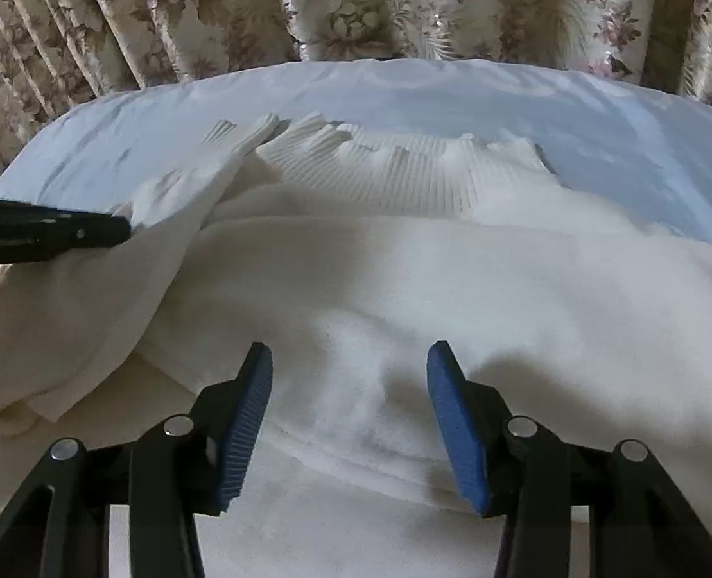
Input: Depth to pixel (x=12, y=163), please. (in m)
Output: Close to 0.41 m.
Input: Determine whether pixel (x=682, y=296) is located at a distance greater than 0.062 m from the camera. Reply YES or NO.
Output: YES.
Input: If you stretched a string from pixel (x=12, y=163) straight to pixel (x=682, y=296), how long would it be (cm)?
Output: The distance is about 74 cm.
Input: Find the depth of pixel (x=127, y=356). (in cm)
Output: Close to 17 cm.
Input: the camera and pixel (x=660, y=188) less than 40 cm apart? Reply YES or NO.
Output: YES.
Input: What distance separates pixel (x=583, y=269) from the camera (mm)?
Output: 152 mm or so.
